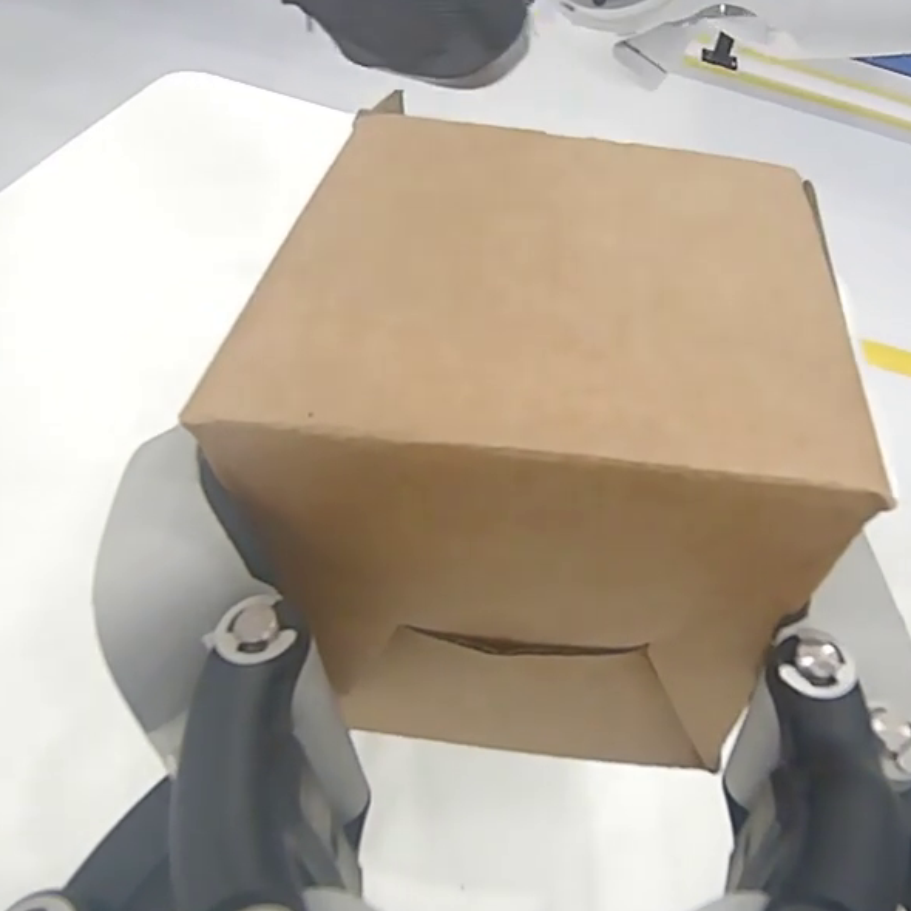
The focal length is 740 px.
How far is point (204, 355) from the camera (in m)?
0.398
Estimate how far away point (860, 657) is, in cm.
10.0
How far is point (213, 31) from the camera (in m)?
2.083
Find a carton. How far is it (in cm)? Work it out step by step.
Pixel: (538, 391)
Endpoints: (190, 397), (891, 490)
Size in pixels = √((891 - 190)² + (490 - 397)²) = 707 px
Real size ≈ 8.1 cm
Distance from the camera = focal length × real size / size in pixels = 740 × 8.1 / 707 = 8.5 cm
